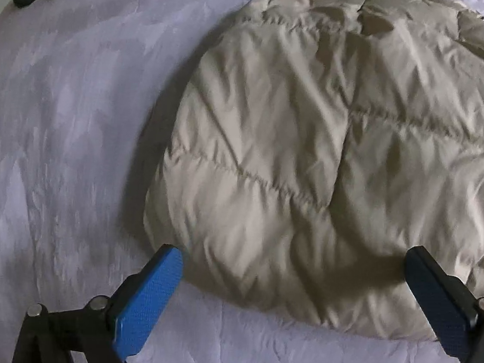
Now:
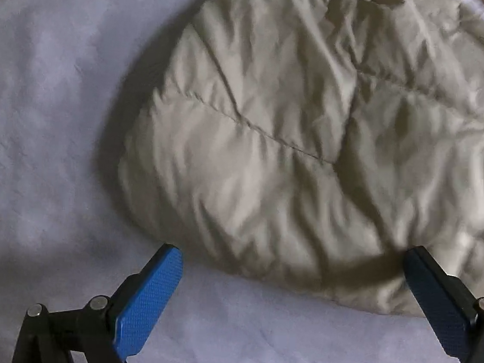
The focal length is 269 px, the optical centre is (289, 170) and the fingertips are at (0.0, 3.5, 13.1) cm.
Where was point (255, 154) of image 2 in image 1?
[256, 204]
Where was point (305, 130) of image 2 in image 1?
[301, 177]
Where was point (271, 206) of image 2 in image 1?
[272, 249]
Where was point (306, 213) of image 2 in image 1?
[301, 256]
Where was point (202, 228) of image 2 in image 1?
[214, 271]
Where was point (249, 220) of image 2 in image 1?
[253, 263]
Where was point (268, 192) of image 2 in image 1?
[269, 237]
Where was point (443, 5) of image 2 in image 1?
[440, 18]
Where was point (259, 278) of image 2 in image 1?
[266, 311]
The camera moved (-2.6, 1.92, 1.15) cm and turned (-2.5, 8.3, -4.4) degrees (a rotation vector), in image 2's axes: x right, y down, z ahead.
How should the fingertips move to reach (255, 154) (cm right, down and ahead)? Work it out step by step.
Match in image 1: (256, 204)
Lens distortion: small
Without the rotation = (256, 204) rotated by (2.5, -8.3, 4.4) degrees = (214, 189)
Parallax in x = 214 - 255 = -41 px
Pixels from centre = 214 - 289 = -75 px
Depth = (focal length * move right - pixels from centre * move ahead) / parallax = (269 * (-2.6) - (-75) * 1.15) / (-41) = (-699.4 - (-86.25)) / (-41) = -613.15 / (-41) = 15.0 cm
Right of the camera = (x - centre x) * depth / focal length = (255 - 289) * 15.0 / 269 = -1.9 cm
Down from the camera = (y - centre y) * depth / focal length = (154 - 170) * 15.0 / 269 = -0.9 cm
Offset = (right, down, depth) - fingertips = (-1.9, -0.9, 15.0) - (0.0, 3.5, 13.1) = (-1.9, -4.4, 1.9) cm
Between the fingers? no
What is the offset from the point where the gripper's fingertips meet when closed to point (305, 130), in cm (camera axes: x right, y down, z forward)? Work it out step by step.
Match in image 1: (301, 177)
Lens distortion: small
Without the rotation = (301, 177) rotated by (2.5, -8.3, 4.4) degrees = (262, 165)
Parallax in x = 262 - 305 = -43 px
Pixels from centre = 262 - 289 = -27 px
Depth = (focal length * move right - pixels from centre * move ahead) / parallax = (269 * (-2.6) - (-27) * 1.15) / (-43) = (-699.4 - (-31.05)) / (-43) = -668.35 / (-43) = 15.5 cm
Right of the camera = (x - centre x) * depth / focal length = (305 - 289) * 15.5 / 269 = 0.9 cm
Down from the camera = (y - centre y) * depth / focal length = (130 - 170) * 15.5 / 269 = -2.3 cm
Offset = (right, down, depth) - fingertips = (0.9, -2.3, 15.5) - (0.0, 3.5, 13.1) = (0.9, -5.8, 2.4) cm
Between the fingers? no
